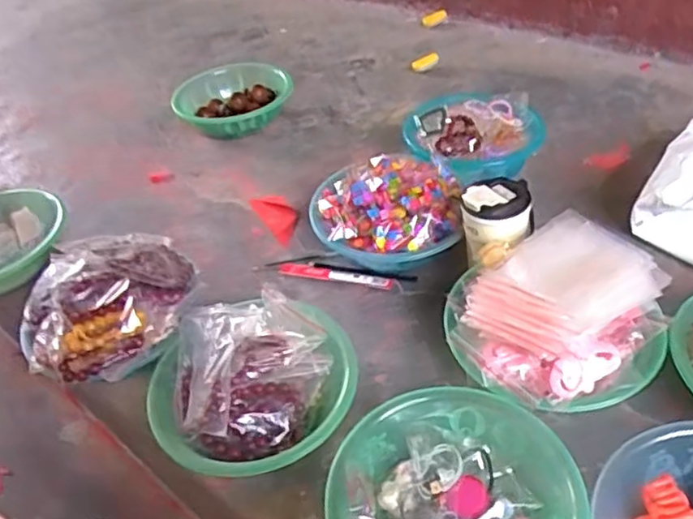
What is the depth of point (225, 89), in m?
1.308
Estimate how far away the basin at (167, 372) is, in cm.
75.9
